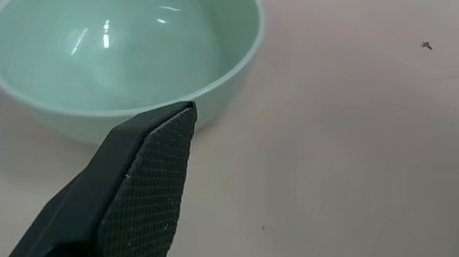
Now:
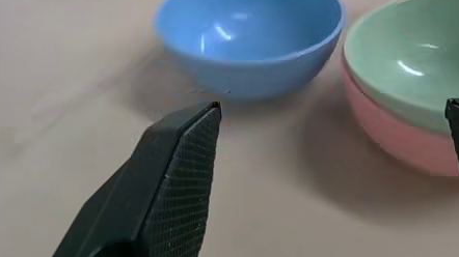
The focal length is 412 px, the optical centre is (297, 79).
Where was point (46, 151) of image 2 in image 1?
out of view
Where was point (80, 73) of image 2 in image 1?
out of view
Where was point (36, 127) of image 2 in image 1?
out of view
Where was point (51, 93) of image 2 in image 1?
out of view
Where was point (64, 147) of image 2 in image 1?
out of view
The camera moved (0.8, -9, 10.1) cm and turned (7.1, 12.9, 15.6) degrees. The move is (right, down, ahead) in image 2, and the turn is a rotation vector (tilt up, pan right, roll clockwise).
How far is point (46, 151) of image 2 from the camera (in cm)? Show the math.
Match in image 1: out of view, so can't triangulate
Depth by eye ≈ 27.7 cm
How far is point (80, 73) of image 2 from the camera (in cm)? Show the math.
Match in image 1: out of view, so can't triangulate
Depth by eye ≈ 34.5 cm
